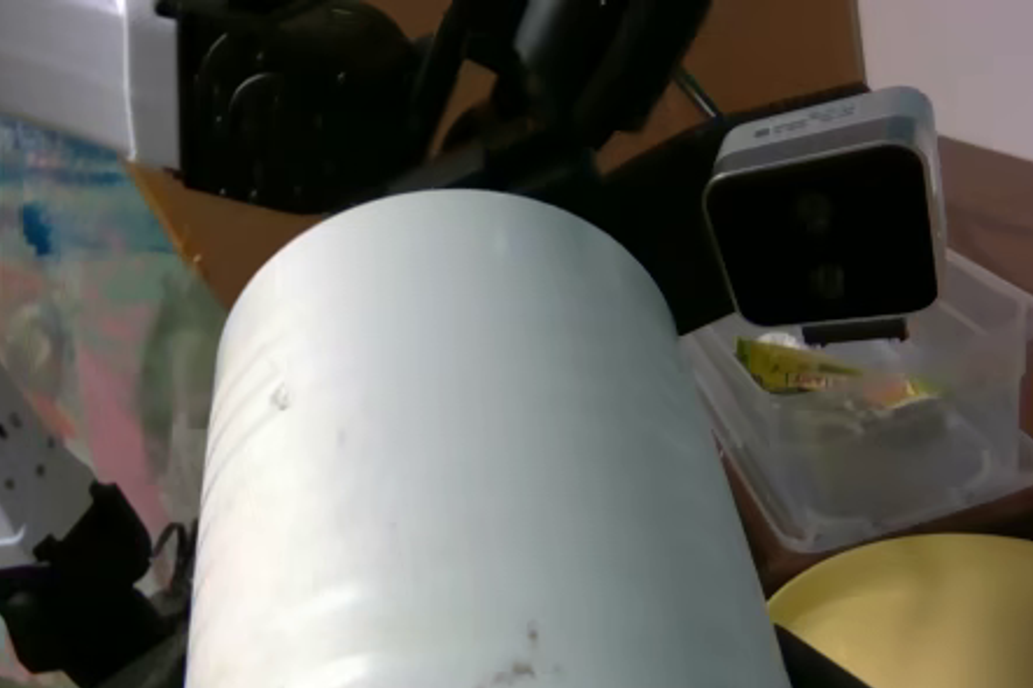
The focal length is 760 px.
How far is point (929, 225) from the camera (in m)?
0.155
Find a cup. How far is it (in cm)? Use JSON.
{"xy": [472, 537], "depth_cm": 7.1}
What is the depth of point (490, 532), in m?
0.072
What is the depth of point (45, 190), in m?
1.027
